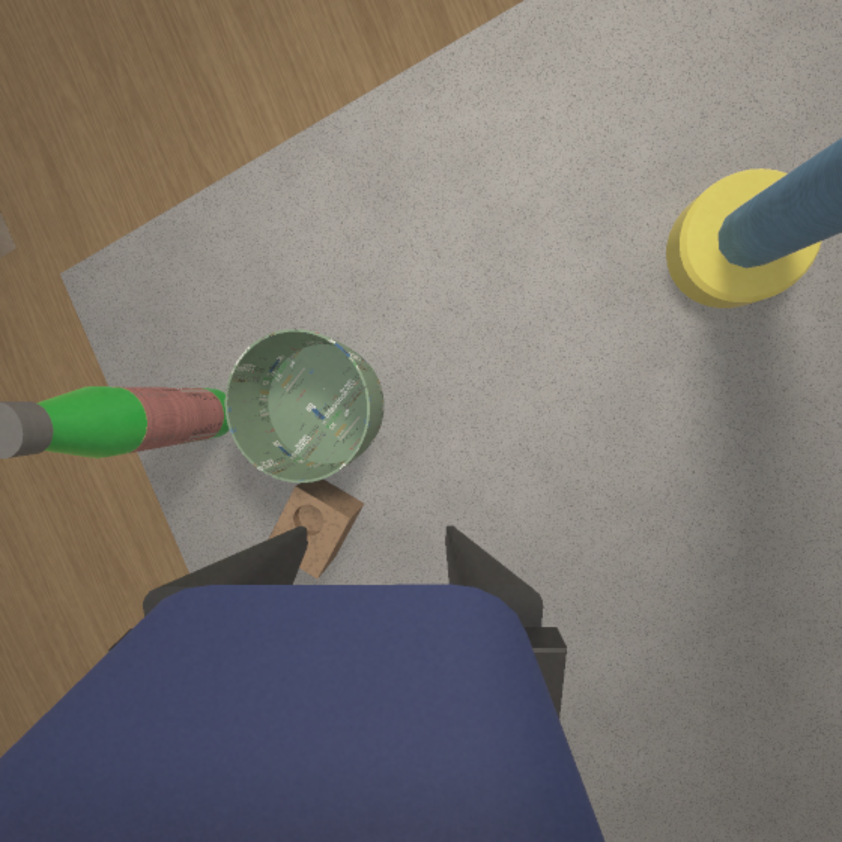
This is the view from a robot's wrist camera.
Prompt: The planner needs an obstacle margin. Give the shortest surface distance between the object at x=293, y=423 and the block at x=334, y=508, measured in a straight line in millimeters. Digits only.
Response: 8

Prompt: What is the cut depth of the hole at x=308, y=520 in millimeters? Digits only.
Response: 9

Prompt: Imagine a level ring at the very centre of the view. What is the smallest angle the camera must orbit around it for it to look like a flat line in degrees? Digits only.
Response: 81

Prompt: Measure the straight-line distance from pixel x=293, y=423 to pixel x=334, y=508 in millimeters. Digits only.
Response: 91

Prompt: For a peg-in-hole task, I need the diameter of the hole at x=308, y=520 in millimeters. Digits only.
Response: 26

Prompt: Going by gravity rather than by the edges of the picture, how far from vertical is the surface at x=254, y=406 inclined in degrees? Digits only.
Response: 3

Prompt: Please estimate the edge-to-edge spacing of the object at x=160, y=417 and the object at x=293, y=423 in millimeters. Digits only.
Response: 32

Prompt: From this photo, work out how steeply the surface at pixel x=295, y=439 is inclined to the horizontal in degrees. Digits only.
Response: 1

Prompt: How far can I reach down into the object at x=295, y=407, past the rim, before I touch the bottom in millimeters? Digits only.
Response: 51

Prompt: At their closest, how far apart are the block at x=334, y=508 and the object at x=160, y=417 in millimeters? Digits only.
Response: 94

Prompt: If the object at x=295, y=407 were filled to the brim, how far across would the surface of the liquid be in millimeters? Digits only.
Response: 112

